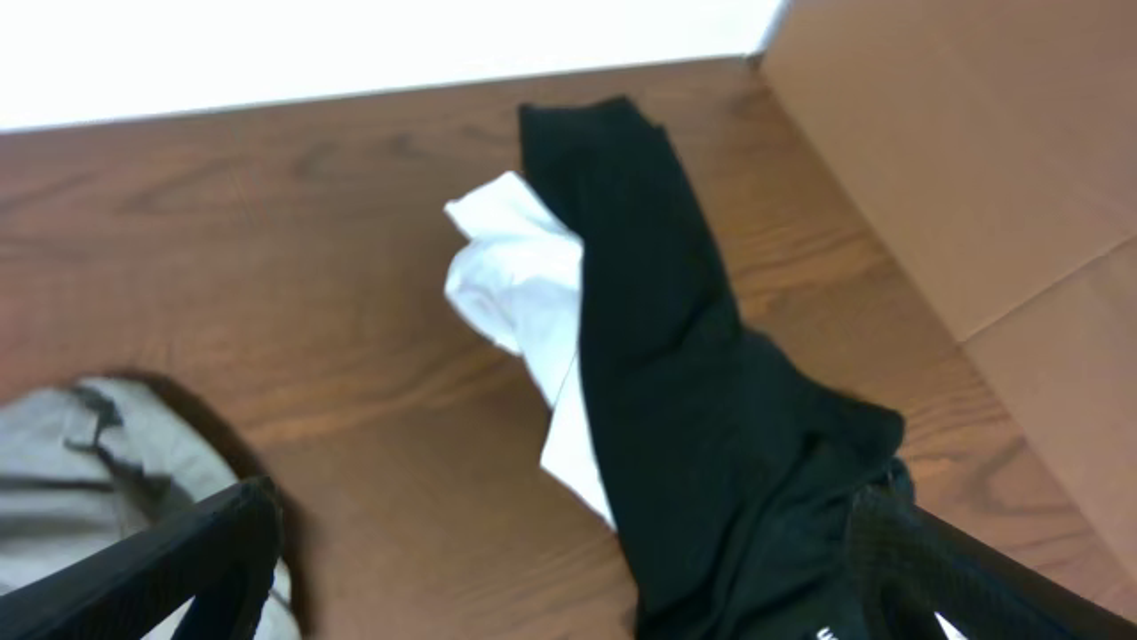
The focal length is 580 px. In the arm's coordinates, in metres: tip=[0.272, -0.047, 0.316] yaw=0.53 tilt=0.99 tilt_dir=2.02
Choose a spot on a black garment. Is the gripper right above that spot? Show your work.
Black garment: pixel (739, 452)
Spot straight below the gripper: (495, 637)
Gap right in the image ≈ 0.160 m
Gap up in the image ≈ 0.114 m
Image right, in the arm's axes = (cos(yaw), sin(yaw)) = (cos(0.53), sin(0.53)) = (0.863, 0.506)
Image up, in the arm's axes = (-sin(yaw), cos(yaw)) = (-0.506, 0.863)
Move = gap right * image right + gap up * image up = 0.160 * (0.863, 0.506) + 0.114 * (-0.506, 0.863) = (0.080, 0.179) m
Goal = tip + move = (0.272, -0.047) + (0.080, 0.179) = (0.352, 0.132) m
Distance to move = sqrt(0.080^2 + 0.179^2) = 0.196 m
Lined up (within 0.02 m)? 0.196 >= 0.02, so no
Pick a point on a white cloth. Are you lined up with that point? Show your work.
White cloth: pixel (516, 269)
Spot straight below the gripper: (495, 637)
Gap right in the image ≈ -0.003 m
Gap up in the image ≈ 0.273 m
Image right, in the arm's axes = (cos(yaw), sin(yaw)) = (cos(0.53), sin(0.53)) = (0.863, 0.506)
Image up, in the arm's axes = (-sin(yaw), cos(yaw)) = (-0.506, 0.863)
Move = gap right * image right + gap up * image up = -0.003 * (0.863, 0.506) + 0.273 * (-0.506, 0.863) = (-0.141, 0.234) m
Goal = tip + move = (0.272, -0.047) + (-0.141, 0.234) = (0.131, 0.187) m
Distance to move = sqrt((-0.141)^2 + 0.234^2) = 0.273 m
Lined up (within 0.02 m)? 0.273 >= 0.02, so no
